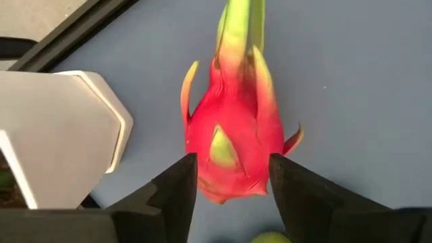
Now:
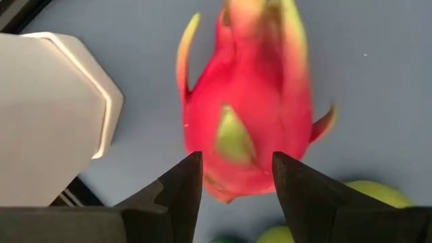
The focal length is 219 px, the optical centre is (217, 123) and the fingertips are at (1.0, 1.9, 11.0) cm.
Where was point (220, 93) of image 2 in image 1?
[213, 117]
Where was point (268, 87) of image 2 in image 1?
[247, 112]
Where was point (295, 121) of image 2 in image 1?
[267, 138]
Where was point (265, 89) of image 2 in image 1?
[245, 114]
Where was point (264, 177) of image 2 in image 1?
[247, 180]
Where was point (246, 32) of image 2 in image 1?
[231, 73]
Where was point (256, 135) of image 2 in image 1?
[240, 148]
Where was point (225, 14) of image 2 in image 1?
[216, 61]
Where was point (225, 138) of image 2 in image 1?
[217, 150]
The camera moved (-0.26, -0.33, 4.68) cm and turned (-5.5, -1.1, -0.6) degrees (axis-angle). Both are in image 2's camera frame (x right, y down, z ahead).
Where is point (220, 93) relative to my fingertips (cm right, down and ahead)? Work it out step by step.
Same point in image 1: (213, 117)
Lens distortion: small
With the camera's turn undone = (213, 117) rotated by (5.5, 1.1, 0.6) degrees = (217, 96)
Parallax in x = 217 - 220 = -3 px, too small to triangulate
Depth by eye ≈ 11.8 cm
Right of the camera = (x - centre x) * depth / focal length = (220 - 217) * 11.8 / 219 = 0.2 cm
Down from the camera = (y - centre y) * depth / focal length = (93 - 123) * 11.8 / 219 = -1.6 cm
From the fingertips = (right, down, depth) - fingertips = (0.2, -1.6, 11.8) - (1.0, 1.9, 11.0) = (-0.8, -3.5, 0.8) cm
Between the fingers? no
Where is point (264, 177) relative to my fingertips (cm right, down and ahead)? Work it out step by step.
Same point in image 1: (247, 180)
Lens distortion: small
With the camera's turn undone = (247, 180) rotated by (5.5, 1.1, 0.6) degrees = (250, 158)
Parallax in y = 158 - 177 = -19 px
Pixels from centre = 158 - 123 = 35 px
Depth = (focal length * move down - pixels from centre * move ahead) / parallax = (219 * (-0.33) - 35 * 4.68) / (-19) = (-72.27 - 163.8) / (-19) = -236.07 / (-19) = 12.4 cm
Right of the camera = (x - centre x) * depth / focal length = (264 - 217) * 12.4 / 219 = 2.7 cm
Down from the camera = (y - centre y) * depth / focal length = (177 - 123) * 12.4 / 219 = 3.1 cm
From the fingertips = (right, down, depth) - fingertips = (2.7, 3.1, 12.4) - (1.0, 1.9, 11.0) = (1.7, 1.2, 1.4) cm
Between the fingers? maybe
